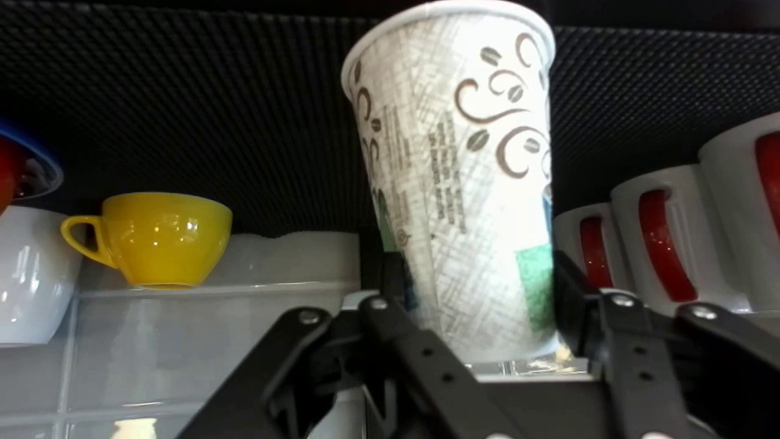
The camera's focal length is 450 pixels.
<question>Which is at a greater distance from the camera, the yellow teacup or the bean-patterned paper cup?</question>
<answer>The yellow teacup.</answer>
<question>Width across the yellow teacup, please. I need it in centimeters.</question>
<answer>About 7.2 cm.</answer>
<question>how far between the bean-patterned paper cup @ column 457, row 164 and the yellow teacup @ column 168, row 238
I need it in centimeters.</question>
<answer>About 26.1 cm.</answer>
